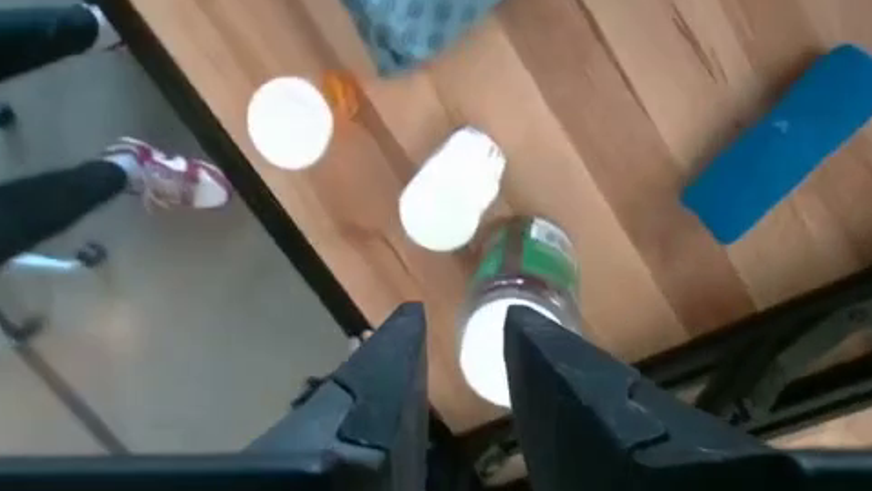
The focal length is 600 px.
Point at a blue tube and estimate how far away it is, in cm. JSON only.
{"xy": [788, 141], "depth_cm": 29.7}
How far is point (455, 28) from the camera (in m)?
0.312
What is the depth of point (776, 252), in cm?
34.4
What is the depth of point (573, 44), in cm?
32.5
